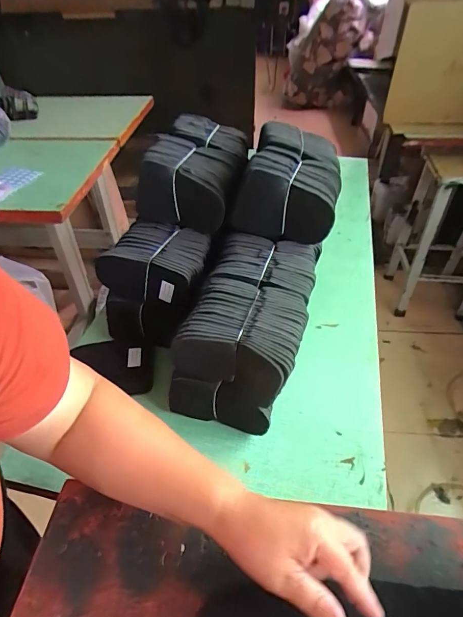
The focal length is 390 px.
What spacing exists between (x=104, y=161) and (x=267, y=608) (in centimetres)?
135.9

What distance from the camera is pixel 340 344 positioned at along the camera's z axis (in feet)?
2.307

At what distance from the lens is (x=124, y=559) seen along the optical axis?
0.384m

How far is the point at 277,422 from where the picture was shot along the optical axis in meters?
0.582

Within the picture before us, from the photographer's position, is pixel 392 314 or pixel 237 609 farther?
pixel 392 314

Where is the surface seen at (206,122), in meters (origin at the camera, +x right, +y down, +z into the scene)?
(-0.046, -0.342, 0.714)

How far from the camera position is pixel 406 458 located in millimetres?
1284

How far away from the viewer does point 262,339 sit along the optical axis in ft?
1.520

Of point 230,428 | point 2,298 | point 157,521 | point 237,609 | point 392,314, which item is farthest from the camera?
point 392,314

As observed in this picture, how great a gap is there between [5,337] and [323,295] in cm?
61.8

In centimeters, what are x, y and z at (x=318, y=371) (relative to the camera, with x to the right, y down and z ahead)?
(14.9, 10.7, 66.3)

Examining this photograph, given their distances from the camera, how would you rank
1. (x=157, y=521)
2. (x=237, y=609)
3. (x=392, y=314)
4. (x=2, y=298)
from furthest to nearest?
(x=392, y=314), (x=157, y=521), (x=237, y=609), (x=2, y=298)

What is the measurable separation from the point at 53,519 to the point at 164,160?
0.495 metres

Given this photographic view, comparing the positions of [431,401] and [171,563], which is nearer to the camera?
[171,563]

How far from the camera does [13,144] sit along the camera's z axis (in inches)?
53.44

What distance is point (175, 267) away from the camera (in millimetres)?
570

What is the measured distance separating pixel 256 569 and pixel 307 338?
45.5cm

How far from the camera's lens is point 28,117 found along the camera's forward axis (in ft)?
4.990

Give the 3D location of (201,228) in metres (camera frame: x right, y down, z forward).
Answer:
(-0.049, -0.131, 0.636)

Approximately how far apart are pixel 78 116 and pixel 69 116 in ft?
0.113

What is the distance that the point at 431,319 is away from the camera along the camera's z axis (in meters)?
1.759

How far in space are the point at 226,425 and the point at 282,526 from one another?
0.883ft

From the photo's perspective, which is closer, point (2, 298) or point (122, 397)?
point (2, 298)
